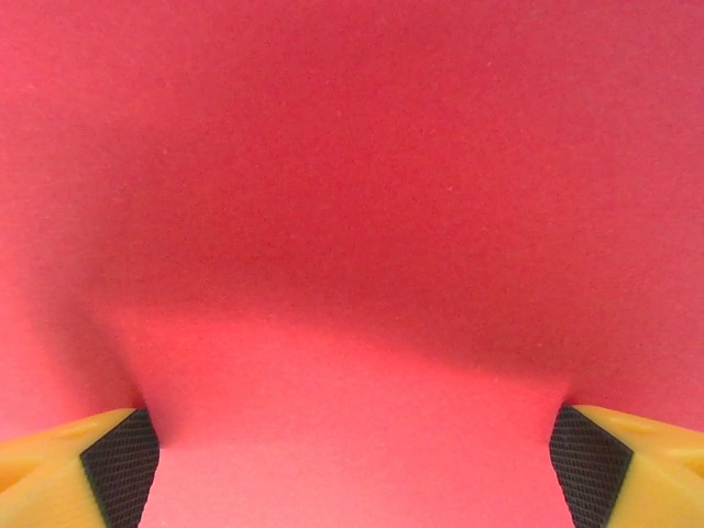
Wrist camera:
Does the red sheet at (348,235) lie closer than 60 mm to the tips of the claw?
yes
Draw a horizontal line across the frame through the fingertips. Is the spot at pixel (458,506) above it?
no
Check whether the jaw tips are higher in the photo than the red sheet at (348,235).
no
